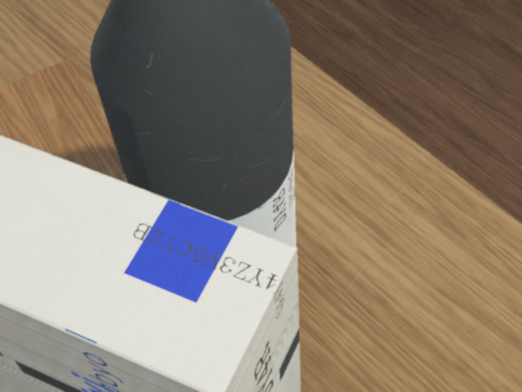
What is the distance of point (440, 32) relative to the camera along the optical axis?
158.0 cm

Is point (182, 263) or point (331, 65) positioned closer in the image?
point (182, 263)

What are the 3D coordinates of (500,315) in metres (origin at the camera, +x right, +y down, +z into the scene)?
(0.153, 0.077, 0.559)

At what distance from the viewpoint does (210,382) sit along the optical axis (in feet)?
0.785

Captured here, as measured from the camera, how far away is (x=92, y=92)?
0.676 metres

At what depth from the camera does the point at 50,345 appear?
0.270 meters

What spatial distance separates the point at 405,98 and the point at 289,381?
1.218 metres

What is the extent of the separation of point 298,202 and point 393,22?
3.478 feet

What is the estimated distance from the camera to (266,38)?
361 millimetres

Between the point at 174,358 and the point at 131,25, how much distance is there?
0.153 m

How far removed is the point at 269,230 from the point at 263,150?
7.1 cm

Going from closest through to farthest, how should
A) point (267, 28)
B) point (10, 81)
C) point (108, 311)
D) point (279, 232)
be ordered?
point (108, 311) < point (267, 28) < point (279, 232) < point (10, 81)

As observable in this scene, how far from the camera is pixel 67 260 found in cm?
26.2

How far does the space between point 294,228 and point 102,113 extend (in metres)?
0.235

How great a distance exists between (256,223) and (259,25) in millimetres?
115

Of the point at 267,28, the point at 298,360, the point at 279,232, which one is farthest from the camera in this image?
the point at 279,232

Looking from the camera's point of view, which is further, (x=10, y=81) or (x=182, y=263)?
(x=10, y=81)

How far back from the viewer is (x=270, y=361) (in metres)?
0.283

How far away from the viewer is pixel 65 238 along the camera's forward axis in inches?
10.49

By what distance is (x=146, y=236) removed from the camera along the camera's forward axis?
0.871ft

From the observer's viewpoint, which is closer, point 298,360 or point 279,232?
point 298,360

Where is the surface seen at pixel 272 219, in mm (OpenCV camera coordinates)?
(6, 12, 446)

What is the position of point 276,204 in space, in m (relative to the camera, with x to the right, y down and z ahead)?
(0.008, 0.004, 0.439)
